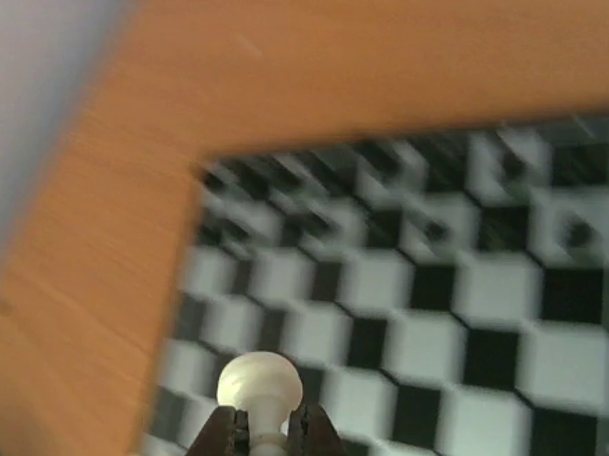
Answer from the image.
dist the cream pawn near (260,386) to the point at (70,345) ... 39.0 centimetres
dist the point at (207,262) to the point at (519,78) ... 21.6 centimetres
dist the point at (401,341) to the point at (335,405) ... 4.8 centimetres
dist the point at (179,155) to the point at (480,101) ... 23.6 centimetres
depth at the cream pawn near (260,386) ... 10.0 centimetres
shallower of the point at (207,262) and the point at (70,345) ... the point at (207,262)
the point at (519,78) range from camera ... 30.3 centimetres
